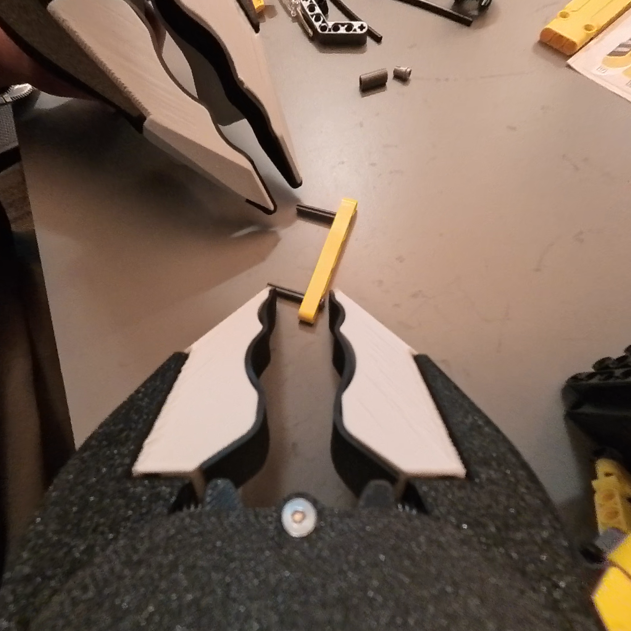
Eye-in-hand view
From the lens, the yellow beam near (x=330, y=260) is about 15.8 cm away.
Comparing how far the surface at (x=165, y=567) and the surface at (x=370, y=171) are from the camera, the farther is the surface at (x=370, y=171).
The scene depth at the surface at (x=306, y=307) is 15.2 cm.
In this image, the depth of the surface at (x=536, y=238) is roughly 16.0 cm.
